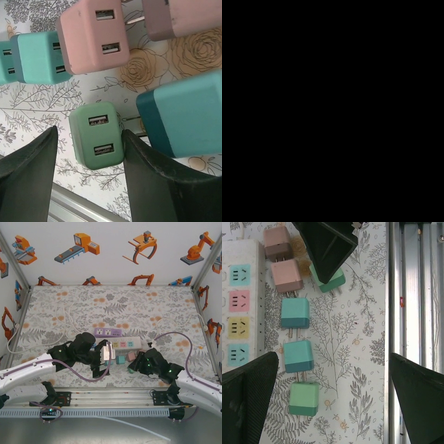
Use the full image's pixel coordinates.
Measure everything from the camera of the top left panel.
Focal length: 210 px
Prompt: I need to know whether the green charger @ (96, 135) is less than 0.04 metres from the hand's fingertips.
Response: Yep.

